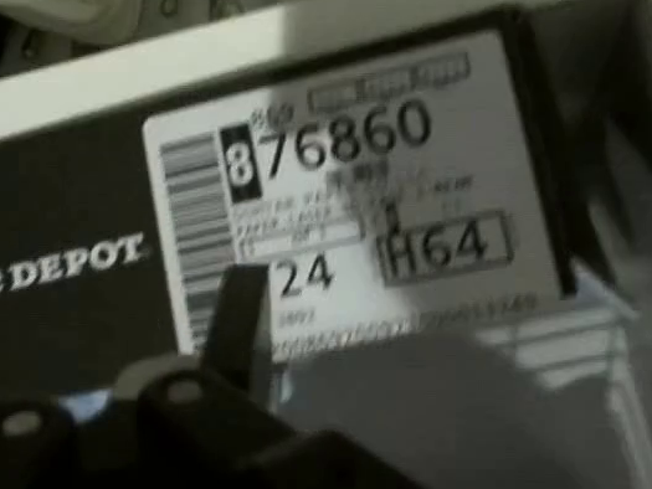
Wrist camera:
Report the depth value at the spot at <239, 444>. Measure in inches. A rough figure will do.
It's roughly 4 inches from the lens.
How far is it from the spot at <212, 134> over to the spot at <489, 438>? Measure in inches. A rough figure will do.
That's roughly 13 inches.
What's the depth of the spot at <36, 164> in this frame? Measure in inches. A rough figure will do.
Somewhere near 10 inches.
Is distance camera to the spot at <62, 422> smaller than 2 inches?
No.
